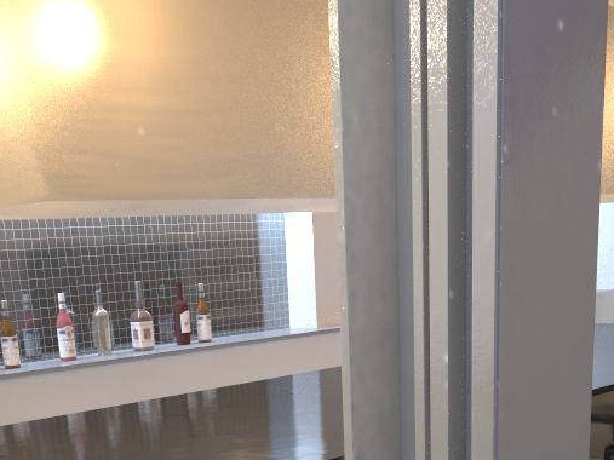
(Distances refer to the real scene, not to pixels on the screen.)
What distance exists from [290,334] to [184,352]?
43 centimetres

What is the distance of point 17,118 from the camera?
1528mm

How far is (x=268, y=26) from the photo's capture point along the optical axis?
1.87 m

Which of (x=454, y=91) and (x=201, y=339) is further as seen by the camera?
(x=201, y=339)

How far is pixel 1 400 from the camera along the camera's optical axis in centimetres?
245

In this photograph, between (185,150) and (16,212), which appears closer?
(185,150)

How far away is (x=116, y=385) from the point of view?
2710 millimetres

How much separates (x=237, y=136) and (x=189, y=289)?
1452mm

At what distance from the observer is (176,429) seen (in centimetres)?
177

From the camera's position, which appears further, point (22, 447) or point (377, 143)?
point (22, 447)

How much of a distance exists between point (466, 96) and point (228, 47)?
1016mm

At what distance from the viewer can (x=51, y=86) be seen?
154cm

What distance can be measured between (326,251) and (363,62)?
2.57 metres

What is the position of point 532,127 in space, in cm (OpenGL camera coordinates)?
(16, 7, -81)

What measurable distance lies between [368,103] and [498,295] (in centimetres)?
22

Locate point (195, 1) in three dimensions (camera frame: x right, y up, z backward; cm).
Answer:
(-18, 33, -175)

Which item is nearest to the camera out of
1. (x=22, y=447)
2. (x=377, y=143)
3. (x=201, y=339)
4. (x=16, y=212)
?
(x=377, y=143)

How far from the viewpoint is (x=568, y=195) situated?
853 millimetres

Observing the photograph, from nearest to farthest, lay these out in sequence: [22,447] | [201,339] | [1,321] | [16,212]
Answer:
[22,447] → [16,212] → [1,321] → [201,339]

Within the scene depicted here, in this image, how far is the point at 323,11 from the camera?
1969 mm

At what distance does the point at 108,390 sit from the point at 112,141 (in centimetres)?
122

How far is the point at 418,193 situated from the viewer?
2.73 feet

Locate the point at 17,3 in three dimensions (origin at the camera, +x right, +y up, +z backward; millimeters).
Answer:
(-394, 288, -1523)
